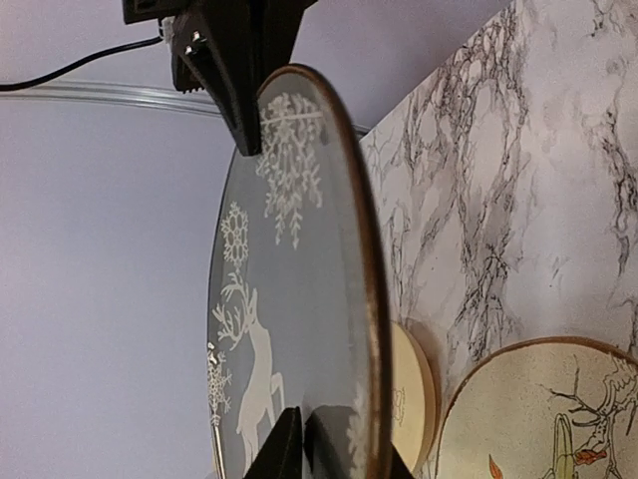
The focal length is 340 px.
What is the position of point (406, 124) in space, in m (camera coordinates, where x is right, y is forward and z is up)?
(0.111, 0.433, 0.168)

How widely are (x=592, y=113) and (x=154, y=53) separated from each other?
1.896 ft

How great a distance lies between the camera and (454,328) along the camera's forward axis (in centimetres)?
28.2

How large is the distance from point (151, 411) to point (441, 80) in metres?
0.72

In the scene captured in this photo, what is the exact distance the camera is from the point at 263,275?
14.1cm

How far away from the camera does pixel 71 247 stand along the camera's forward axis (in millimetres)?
515

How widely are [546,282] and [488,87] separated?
7.48 inches

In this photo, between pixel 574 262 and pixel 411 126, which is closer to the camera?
pixel 574 262

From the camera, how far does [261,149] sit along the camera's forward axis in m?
0.15

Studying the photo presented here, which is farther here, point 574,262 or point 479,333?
point 479,333

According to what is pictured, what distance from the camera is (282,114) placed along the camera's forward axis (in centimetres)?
11.5

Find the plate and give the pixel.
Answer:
(290, 299)

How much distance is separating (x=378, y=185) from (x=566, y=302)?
365mm

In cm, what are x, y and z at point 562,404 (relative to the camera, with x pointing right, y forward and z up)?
(13.8, 14.7, -9.2)

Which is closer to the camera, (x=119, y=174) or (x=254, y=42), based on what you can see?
(x=254, y=42)

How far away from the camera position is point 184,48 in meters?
0.14

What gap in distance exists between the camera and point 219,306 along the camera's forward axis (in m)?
0.20

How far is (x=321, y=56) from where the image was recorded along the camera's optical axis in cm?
43.3
